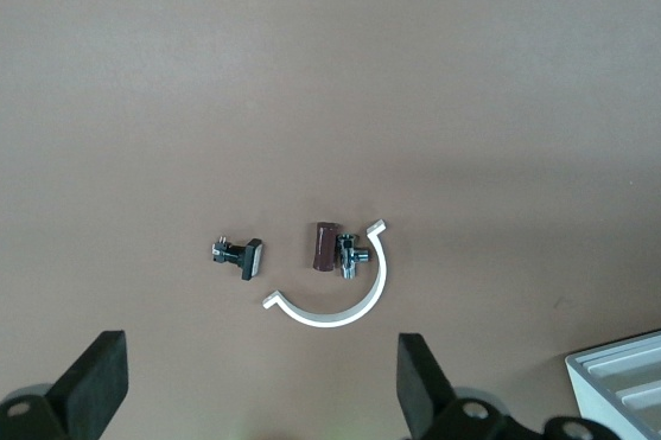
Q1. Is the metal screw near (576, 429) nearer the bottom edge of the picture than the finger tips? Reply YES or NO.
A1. YES

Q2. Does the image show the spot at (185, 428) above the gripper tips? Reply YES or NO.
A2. NO

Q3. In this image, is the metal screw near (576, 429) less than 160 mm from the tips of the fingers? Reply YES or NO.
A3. YES

